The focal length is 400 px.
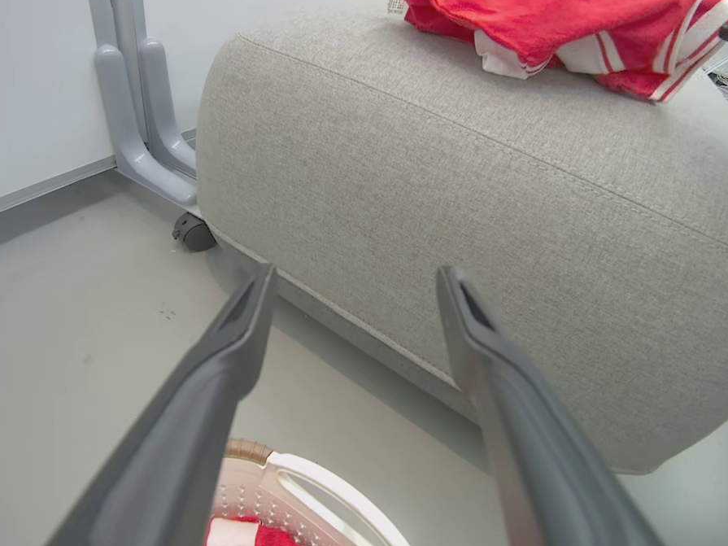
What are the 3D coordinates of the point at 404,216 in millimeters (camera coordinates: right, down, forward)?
(31, -42, 301)

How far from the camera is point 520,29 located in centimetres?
27.4

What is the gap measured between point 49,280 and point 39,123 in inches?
7.60

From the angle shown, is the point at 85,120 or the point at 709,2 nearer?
the point at 709,2

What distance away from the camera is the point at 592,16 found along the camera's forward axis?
0.266 meters

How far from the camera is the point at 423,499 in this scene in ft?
1.283

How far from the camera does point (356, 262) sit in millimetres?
343

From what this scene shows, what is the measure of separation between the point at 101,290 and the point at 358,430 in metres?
0.355

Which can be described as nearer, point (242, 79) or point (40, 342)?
point (242, 79)

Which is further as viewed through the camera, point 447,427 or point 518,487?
point 447,427

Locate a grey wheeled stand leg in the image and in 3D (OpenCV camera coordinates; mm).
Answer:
(117,102), at (-332, -231, 508)

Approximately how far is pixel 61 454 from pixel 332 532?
269mm

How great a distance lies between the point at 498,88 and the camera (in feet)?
0.977

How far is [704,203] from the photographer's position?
0.824 feet

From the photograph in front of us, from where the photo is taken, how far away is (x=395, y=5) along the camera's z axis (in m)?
0.359

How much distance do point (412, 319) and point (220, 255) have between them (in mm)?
338

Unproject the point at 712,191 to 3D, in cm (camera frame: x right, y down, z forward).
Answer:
(22.5, -5.2, 25.6)

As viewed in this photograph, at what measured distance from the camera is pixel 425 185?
28.8cm
